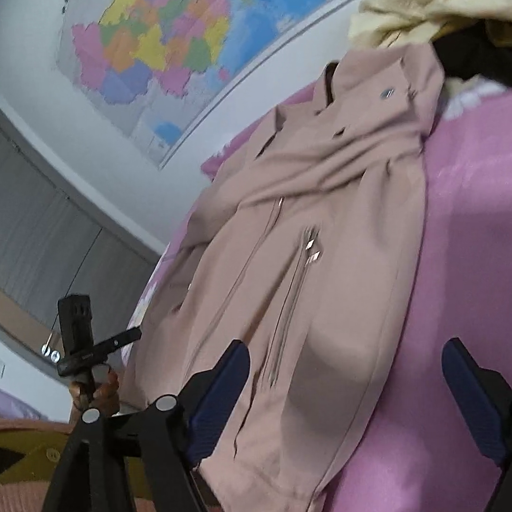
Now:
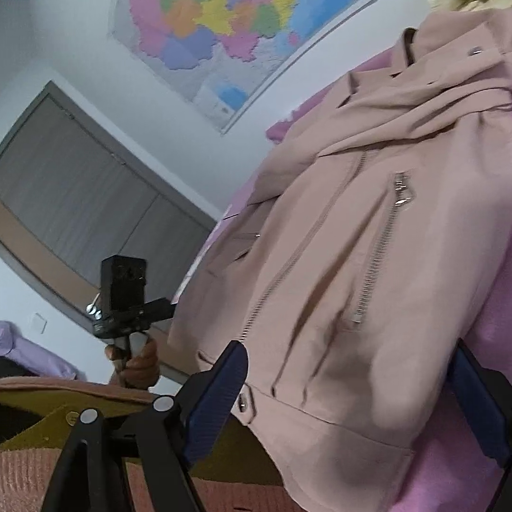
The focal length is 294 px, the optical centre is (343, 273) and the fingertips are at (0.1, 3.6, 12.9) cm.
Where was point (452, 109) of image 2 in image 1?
[360, 159]
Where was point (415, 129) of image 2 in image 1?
[325, 181]
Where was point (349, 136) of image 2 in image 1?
[267, 187]
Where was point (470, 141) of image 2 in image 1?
[374, 196]
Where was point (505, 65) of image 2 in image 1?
[414, 110]
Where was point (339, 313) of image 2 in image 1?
[257, 373]
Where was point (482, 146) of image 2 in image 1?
[385, 201]
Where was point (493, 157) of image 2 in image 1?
[395, 212]
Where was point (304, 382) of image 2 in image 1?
[234, 436]
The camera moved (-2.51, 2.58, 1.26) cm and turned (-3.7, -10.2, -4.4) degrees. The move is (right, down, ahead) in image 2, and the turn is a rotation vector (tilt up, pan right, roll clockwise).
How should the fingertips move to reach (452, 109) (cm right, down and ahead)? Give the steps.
Same point in image 1: (360, 159)
Lens distortion: too large to triangulate
Estimated depth: about 17.7 cm
Right of the camera: about 7.9 cm
Down from the camera: about -11.8 cm
Offset = (right, down, depth) - fingertips = (7.9, -11.8, 17.7) - (0.1, 3.6, 12.9) = (7.8, -15.4, 4.8) cm
If I closed now, would that point be between the fingertips? no
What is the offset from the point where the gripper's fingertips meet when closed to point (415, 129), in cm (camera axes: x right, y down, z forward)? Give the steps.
Same point in image 1: (325, 181)
Lens distortion: too large to triangulate
Estimated depth: about 20.3 cm
Right of the camera: about 5.6 cm
Down from the camera: about -11.2 cm
Offset = (right, down, depth) - fingertips = (5.6, -11.2, 20.3) - (0.1, 3.6, 12.9) = (5.5, -14.8, 7.4) cm
If I closed now, would that point be between the fingertips? no
